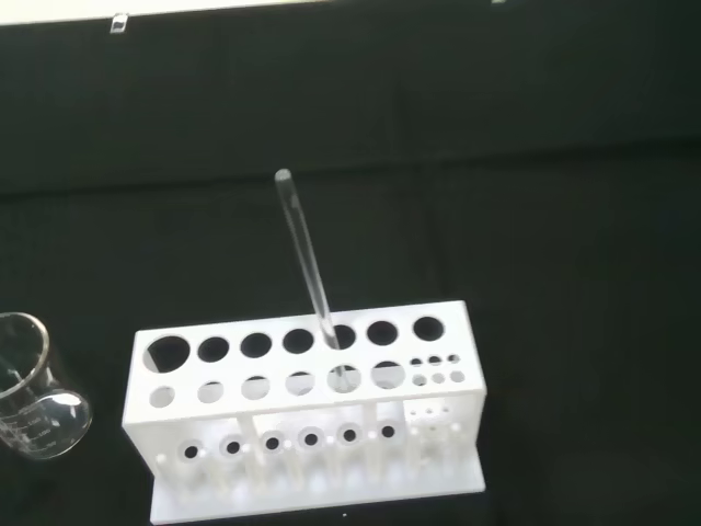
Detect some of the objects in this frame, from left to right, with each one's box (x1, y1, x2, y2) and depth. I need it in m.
clear glass beaker: [0, 312, 92, 459], 0.461 m
white test tube rack: [123, 301, 486, 524], 0.506 m
glass stirring rod: [275, 169, 350, 392], 0.324 m

